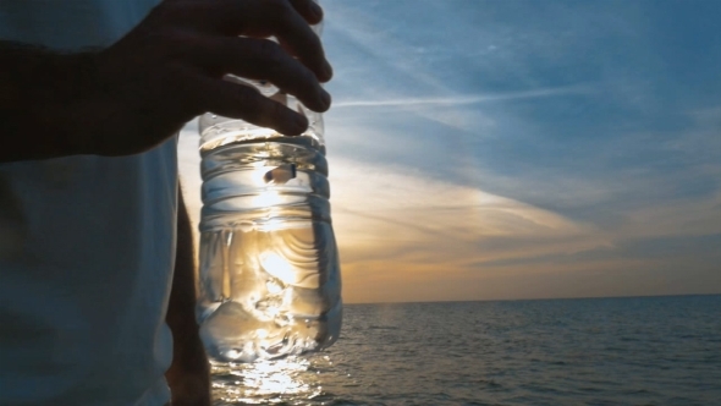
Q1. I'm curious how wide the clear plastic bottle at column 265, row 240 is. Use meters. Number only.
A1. 0.084

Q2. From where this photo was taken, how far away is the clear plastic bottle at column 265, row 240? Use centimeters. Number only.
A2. 63.5

